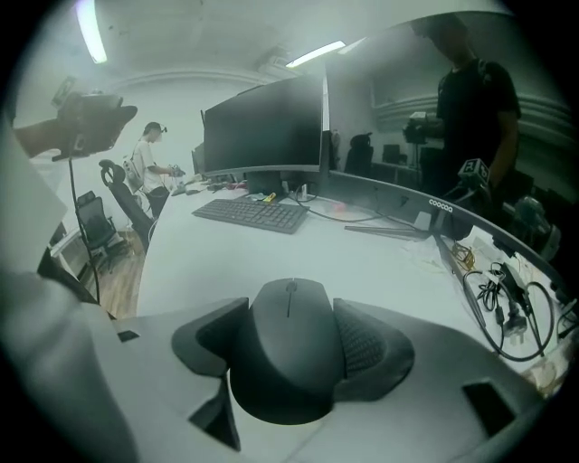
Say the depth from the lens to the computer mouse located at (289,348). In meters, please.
0.069 m
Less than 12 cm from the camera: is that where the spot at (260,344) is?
yes
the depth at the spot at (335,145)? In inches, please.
13.2 in
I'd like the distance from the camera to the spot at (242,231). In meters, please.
0.331 m
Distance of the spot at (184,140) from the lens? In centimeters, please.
196.6 cm
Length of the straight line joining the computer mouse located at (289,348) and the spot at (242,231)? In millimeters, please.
298 mm
